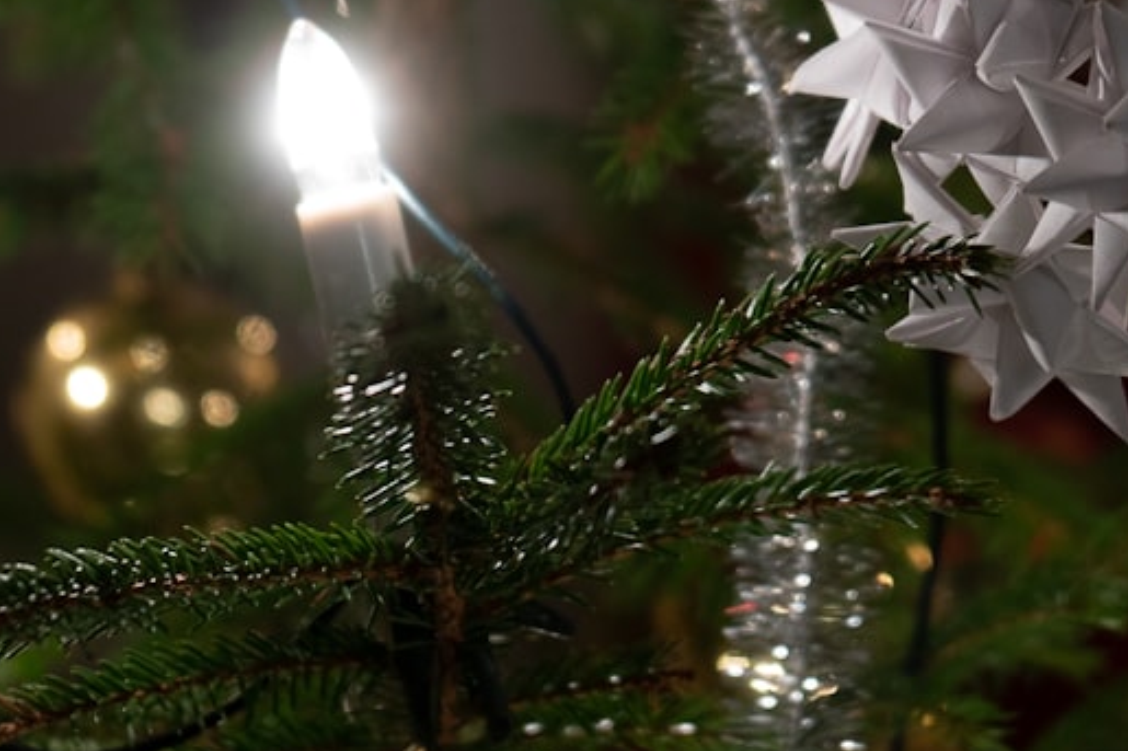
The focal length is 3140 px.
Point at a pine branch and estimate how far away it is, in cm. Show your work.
Location: (734, 357)
Opposite edges: (507, 489), (953, 239)
Span in pixels = √((953 − 507)² + (489 − 239)²) = 511 px
Actual span ≈ 7.0 cm
Distance from the camera = focal length × actual span / span in pixels = 3140 × 7.0 / 511 = 43.0 cm
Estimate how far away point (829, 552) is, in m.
0.495
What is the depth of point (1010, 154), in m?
0.433
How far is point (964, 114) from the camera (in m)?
0.431
